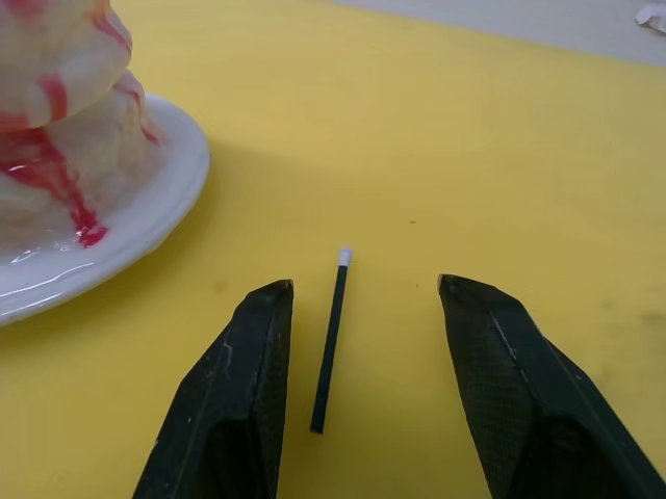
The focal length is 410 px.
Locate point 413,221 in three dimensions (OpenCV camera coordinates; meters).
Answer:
(0.028, -0.009, 0.139)

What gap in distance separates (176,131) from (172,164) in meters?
0.021

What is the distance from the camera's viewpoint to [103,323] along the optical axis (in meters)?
0.106

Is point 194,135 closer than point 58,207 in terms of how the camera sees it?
No

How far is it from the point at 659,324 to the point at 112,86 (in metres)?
0.167

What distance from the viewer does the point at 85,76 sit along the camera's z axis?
0.095m

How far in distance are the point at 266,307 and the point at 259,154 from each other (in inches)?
3.75

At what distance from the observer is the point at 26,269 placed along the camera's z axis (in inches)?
3.94

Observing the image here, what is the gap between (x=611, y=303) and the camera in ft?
0.396

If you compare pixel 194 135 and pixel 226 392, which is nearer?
pixel 226 392

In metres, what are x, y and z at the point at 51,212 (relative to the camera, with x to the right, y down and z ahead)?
(-0.070, -0.009, 0.101)

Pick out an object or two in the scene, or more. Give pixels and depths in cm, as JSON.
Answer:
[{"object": "short dark white-tipped match", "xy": [330, 338], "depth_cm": 10.5}]

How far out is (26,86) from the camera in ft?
0.284

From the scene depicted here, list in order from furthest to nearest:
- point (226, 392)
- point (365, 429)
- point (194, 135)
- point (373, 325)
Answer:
point (194, 135) > point (373, 325) > point (365, 429) > point (226, 392)

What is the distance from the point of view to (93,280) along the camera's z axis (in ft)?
0.334

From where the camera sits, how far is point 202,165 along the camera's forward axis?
13.1 cm

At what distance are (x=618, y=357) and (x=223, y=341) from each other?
0.104 metres

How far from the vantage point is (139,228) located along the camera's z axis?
111 mm
